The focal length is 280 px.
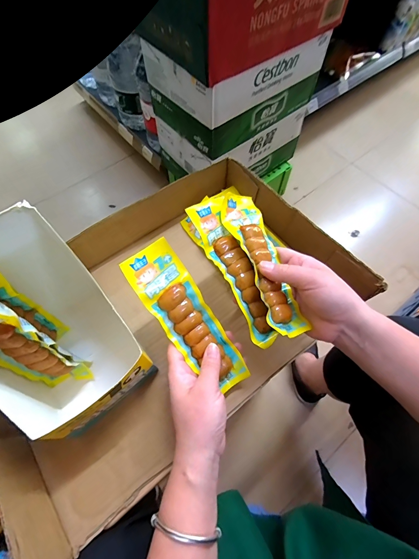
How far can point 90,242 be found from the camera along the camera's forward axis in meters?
0.373

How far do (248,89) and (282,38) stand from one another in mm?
106

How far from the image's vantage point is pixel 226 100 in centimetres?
60.4

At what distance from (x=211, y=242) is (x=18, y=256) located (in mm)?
190

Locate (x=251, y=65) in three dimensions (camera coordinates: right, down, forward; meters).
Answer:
(0.087, -0.437, 0.580)

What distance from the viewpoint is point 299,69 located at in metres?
0.698

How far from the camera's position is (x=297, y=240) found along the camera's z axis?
0.403 meters

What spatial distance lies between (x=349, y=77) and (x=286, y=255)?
1.408 m

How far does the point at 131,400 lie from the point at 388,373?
27.1 centimetres

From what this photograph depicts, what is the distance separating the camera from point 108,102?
113.2 centimetres

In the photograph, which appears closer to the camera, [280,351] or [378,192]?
[280,351]

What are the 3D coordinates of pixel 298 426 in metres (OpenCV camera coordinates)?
(0.230, 0.377, 0.727)

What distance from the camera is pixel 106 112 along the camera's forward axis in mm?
1176

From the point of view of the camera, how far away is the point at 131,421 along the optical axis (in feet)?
1.046

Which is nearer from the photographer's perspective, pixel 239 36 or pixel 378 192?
pixel 239 36

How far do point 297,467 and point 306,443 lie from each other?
59 mm

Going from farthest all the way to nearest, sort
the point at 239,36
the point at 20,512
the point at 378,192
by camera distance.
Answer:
the point at 378,192 > the point at 239,36 > the point at 20,512

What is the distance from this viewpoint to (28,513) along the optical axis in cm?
24.8

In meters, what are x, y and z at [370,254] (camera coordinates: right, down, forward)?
(0.566, -0.087, 0.995)

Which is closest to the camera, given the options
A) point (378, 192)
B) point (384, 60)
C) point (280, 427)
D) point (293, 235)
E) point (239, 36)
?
point (293, 235)

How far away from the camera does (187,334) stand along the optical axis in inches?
12.08

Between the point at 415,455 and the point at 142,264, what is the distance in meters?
0.392

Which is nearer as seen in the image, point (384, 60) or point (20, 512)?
point (20, 512)
